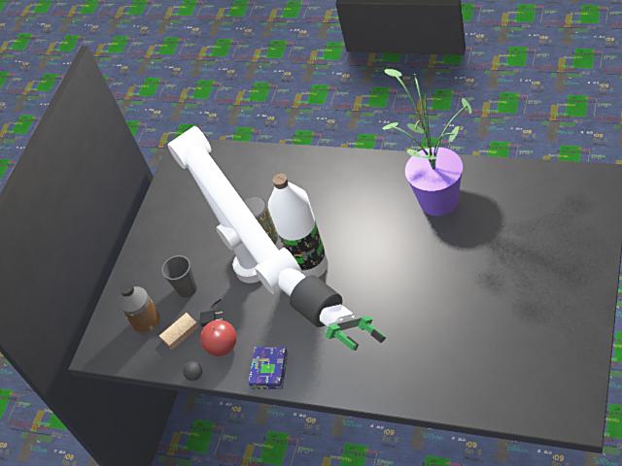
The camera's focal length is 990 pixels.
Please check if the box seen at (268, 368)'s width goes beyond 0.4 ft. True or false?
false
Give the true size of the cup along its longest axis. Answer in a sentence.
The estimated length of the cup is 0.3 ft.
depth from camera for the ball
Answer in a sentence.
The estimated depth of the ball from the camera is 7.0 ft.
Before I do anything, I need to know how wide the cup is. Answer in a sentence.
Edge to edge, the cup spans 0.2 ft.
